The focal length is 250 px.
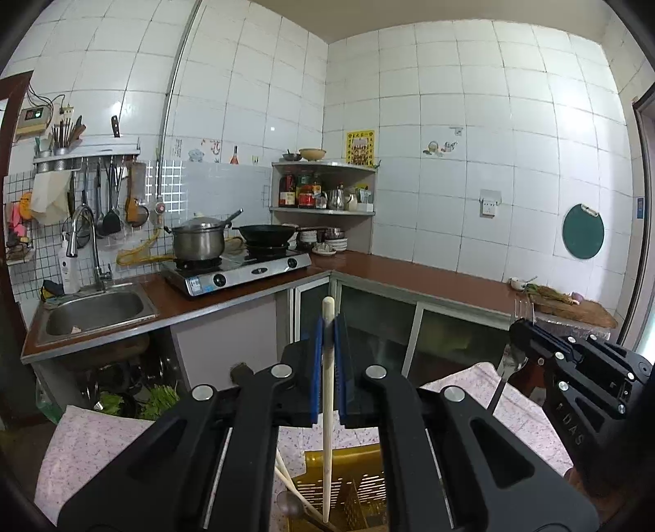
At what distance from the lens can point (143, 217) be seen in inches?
39.91

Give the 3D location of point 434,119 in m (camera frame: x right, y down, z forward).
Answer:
(0.747, -0.990, 1.452)

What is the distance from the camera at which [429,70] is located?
1.362 meters

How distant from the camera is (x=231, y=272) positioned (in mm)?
1014

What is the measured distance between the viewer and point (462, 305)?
3.326ft

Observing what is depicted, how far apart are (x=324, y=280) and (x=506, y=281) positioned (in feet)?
3.895

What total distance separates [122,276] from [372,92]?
2121 mm

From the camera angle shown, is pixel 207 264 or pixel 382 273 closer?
pixel 207 264

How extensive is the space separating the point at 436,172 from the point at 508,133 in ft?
1.979

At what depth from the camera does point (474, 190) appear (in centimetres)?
139.0

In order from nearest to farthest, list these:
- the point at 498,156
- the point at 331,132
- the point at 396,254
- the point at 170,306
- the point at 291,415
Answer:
the point at 291,415
the point at 170,306
the point at 498,156
the point at 396,254
the point at 331,132

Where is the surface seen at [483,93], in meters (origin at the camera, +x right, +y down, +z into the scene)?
(1.058, -1.139, 1.183)

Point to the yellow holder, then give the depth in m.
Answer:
[360,463], 0.199 m

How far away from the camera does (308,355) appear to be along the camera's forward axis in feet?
0.286

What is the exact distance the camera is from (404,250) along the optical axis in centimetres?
177.1

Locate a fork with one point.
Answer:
(507, 368)

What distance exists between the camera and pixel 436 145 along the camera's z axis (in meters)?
1.486

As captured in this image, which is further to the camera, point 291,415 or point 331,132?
point 331,132

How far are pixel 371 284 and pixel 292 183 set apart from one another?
92.4cm
